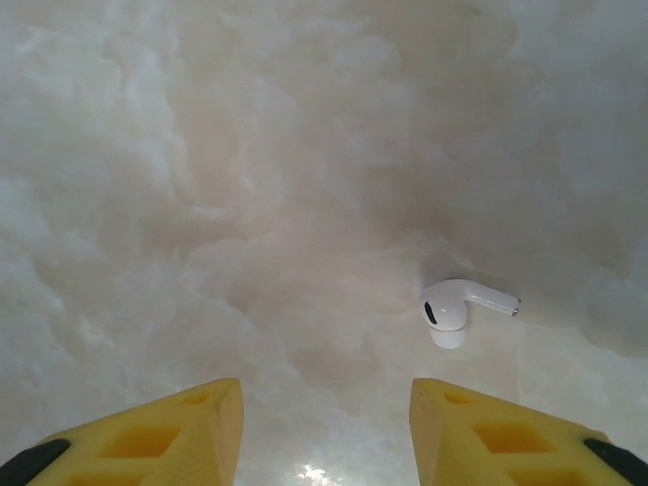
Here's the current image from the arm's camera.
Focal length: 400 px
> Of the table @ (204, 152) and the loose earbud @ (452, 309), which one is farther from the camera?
the table
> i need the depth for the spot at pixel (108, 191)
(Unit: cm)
17.2 centimeters
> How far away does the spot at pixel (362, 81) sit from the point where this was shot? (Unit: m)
0.147 meters
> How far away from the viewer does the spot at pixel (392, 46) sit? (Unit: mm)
144 millimeters
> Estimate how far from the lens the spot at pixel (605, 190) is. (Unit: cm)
13.0 centimeters
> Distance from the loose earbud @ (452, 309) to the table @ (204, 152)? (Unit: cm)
11.3 centimeters
